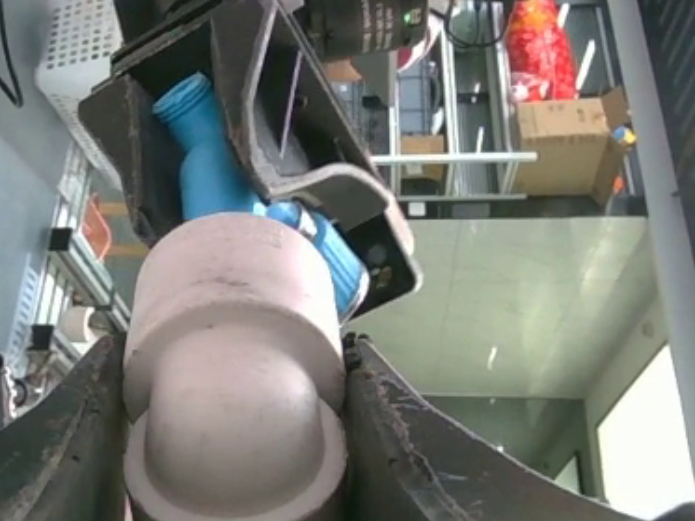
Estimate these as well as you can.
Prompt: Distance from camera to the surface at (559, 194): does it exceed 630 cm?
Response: no

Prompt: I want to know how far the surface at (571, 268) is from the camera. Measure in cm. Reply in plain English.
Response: The distance between the lens and the surface at (571, 268) is 470.5 cm.

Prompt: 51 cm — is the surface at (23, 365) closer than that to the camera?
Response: no

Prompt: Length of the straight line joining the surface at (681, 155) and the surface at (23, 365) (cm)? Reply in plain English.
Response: A string stretched from the surface at (681, 155) to the surface at (23, 365) would measure 429.9 cm.

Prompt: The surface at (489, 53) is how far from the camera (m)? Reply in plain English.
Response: Measured from the camera, the surface at (489, 53) is 4.618 m away.

